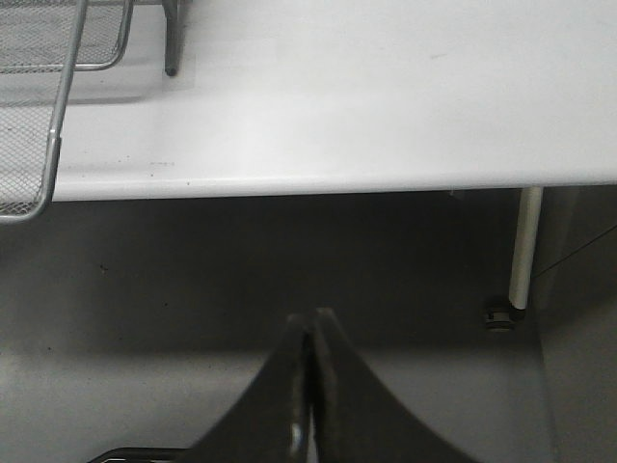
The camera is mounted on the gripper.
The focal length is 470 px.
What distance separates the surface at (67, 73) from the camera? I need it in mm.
About 308 mm
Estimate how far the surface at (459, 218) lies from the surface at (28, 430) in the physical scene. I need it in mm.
About 1121 mm
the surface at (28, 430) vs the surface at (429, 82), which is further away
The surface at (28, 430)
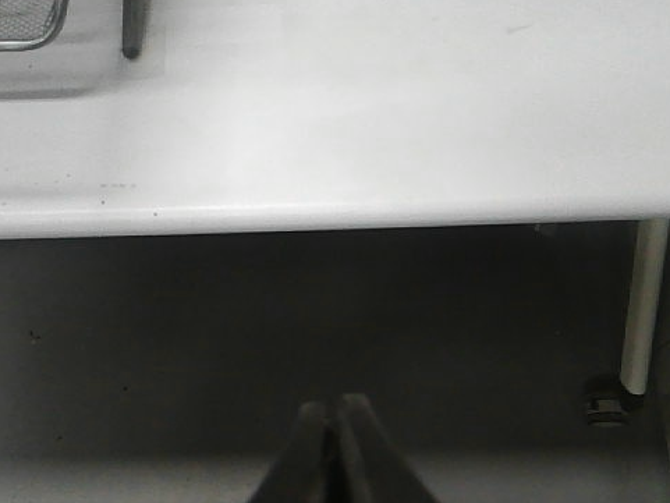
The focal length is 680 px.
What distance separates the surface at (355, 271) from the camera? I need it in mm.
About 1222 mm
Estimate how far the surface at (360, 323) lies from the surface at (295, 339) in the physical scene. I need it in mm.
About 115 mm
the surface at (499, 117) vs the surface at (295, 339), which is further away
The surface at (295, 339)
